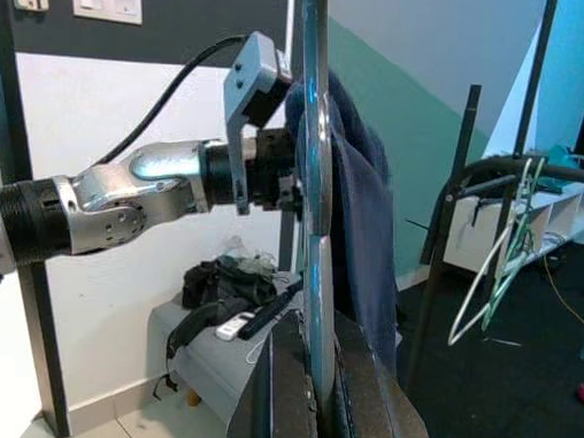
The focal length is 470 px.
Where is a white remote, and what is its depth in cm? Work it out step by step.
Pixel: (229, 329)
Edge pixels: (218, 337), (253, 315)
Apparent size = √((253 - 218)² + (337 - 315)²) = 41 px
Actual size ≈ 8.8 cm
Depth = focal length · actual size / apparent size = 470 · 8.8 / 41 = 100.9 cm
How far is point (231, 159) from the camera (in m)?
0.322
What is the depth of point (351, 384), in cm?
7.6
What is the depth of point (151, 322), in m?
1.096
